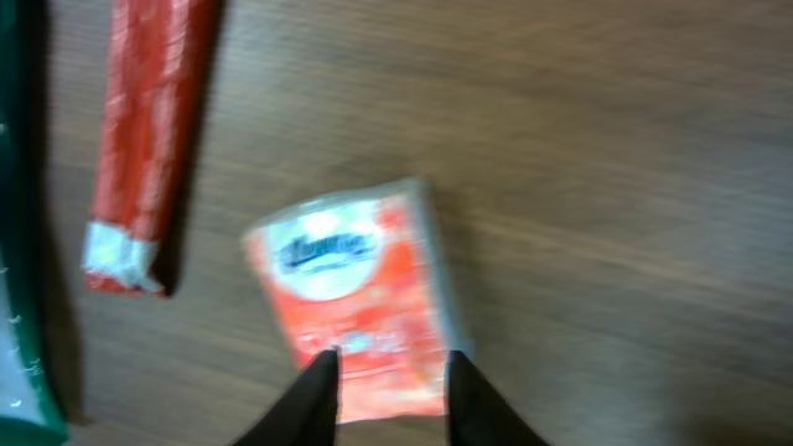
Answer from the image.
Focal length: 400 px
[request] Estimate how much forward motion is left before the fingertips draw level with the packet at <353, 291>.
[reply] Approximately 0.030 m.
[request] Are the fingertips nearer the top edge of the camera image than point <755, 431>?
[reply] Yes.
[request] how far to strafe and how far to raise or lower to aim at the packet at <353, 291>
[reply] Left by 0.012 m; up by 0.001 m.
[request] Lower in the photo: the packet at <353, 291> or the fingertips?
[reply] The fingertips.
